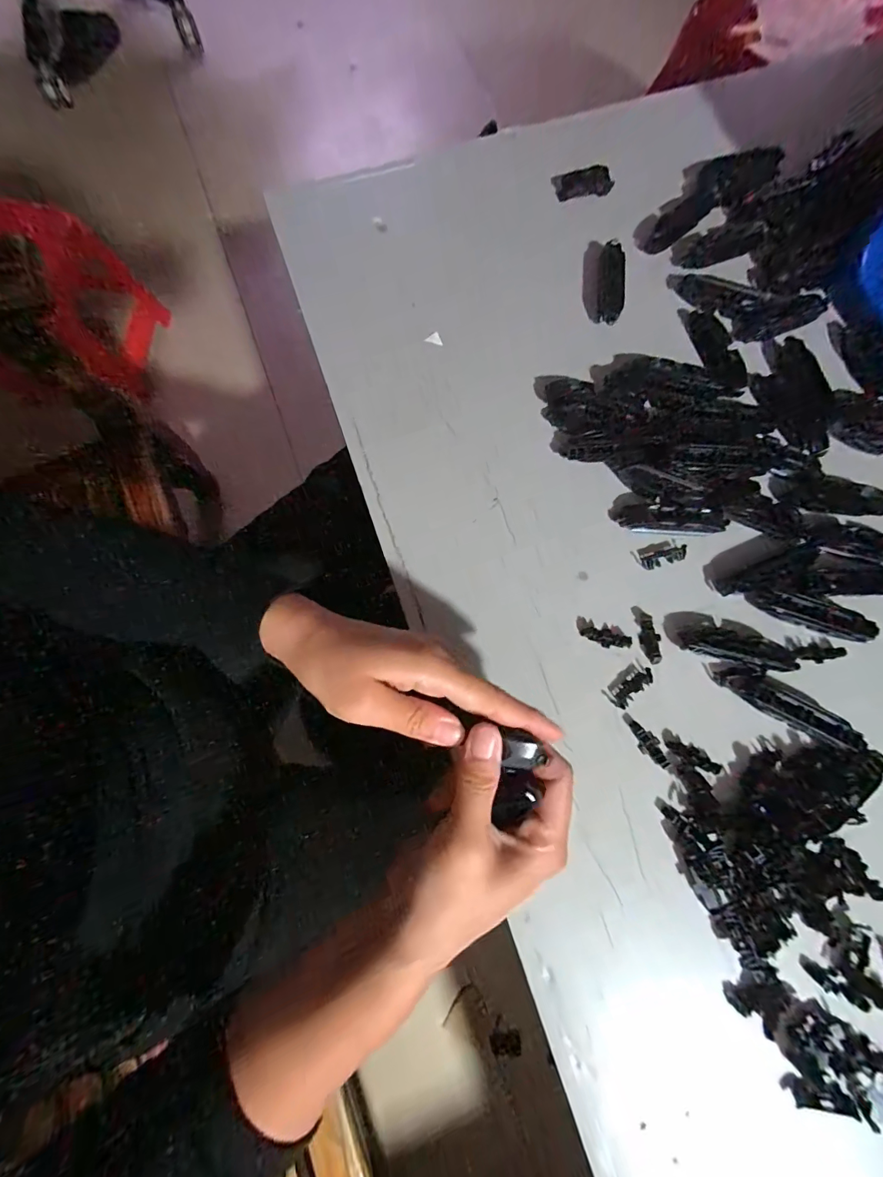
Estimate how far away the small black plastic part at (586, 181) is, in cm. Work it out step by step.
Opposite edges: (555, 193), (611, 178)
True size ≈ 5.3 cm
Size in the image = √((611 - 555)² + (193 - 178)²) = 58 px
Focal length ≈ 450 px
Depth = focal length · true size / size in the image = 450 · 5.3 / 58 = 41.1 cm
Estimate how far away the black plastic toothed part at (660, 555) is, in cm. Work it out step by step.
Opposite edges: (637, 561), (687, 547)
True size ≈ 3.9 cm
Size in the image = √((687 - 637)² + (561 - 547)²) = 52 px
Depth = focal length · true size / size in the image = 450 · 3.9 / 52 = 33.8 cm
